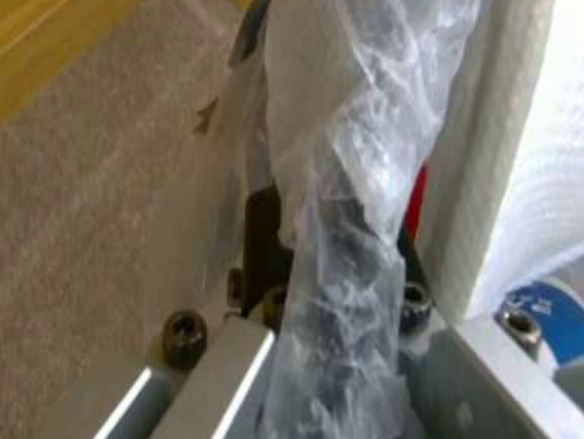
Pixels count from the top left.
**I'm trying to tell which is farther from the camera, the point at (571, 165) or the white slipper seen at (531, 121).
A) the white slipper seen at (531, 121) B) the point at (571, 165)**
B

**How far is the folded-over plastic bag seen at (339, 224) from me, looking through this camera?
A) 0.099 m B) 0.057 m C) 0.033 m**
A

**From the camera, how far is the point at (48, 78)?
A) 0.530 m B) 0.269 m**
A

**Does the point at (473, 377) appear deeper in the image than the point at (549, 28)?
A) Yes B) No**
B

**the point at (81, 39) vs the point at (397, 121), which is further away
A) the point at (81, 39) B) the point at (397, 121)**
A

**camera to the point at (346, 368) distance pls
A) 0.097 m B) 0.050 m C) 0.188 m**
A

**How far is the white slipper seen at (531, 121) to the folded-over plastic bag seen at (339, 224)?
A) 0.052 m B) 0.025 m**
A

**What's the spatial distance between the point at (346, 368) and the point at (473, 377)?
A) 0.023 m B) 0.012 m**
A

